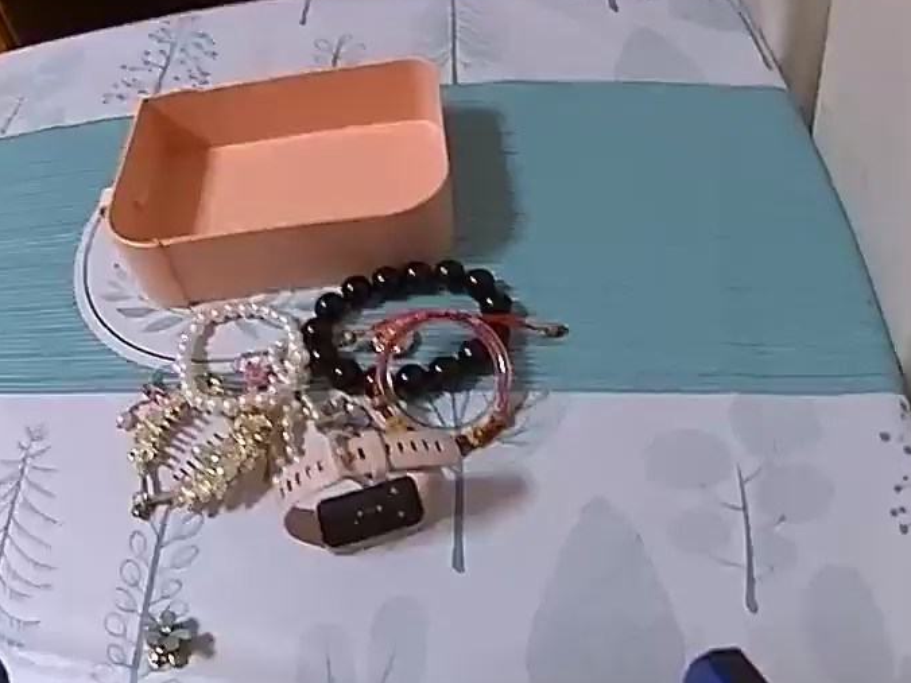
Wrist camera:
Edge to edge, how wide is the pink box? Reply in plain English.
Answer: From the image, the width of the pink box is estimated at 19.1 centimeters.
